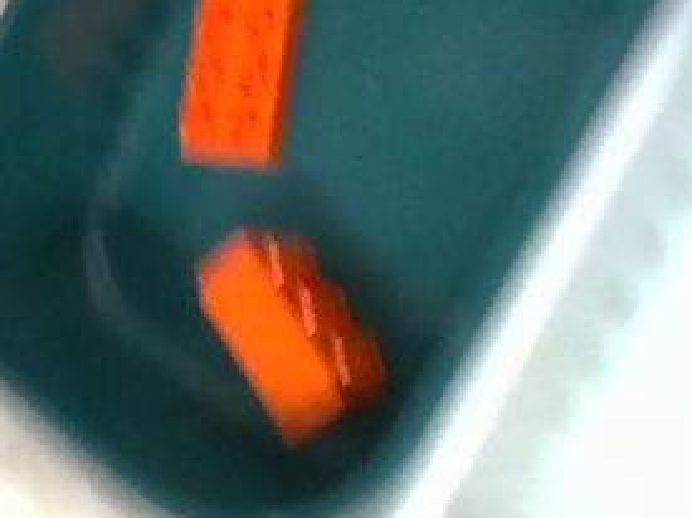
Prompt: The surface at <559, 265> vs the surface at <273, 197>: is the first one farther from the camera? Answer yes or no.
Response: no

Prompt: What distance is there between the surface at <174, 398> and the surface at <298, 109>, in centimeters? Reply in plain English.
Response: Around 9.4 centimeters.

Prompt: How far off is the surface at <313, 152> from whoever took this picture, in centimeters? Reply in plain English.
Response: 29.6 centimeters.

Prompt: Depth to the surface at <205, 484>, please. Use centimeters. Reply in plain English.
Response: It's about 25.0 centimeters away.

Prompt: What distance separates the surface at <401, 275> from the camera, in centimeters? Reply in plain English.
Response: The surface at <401, 275> sits about 28.1 centimeters away.

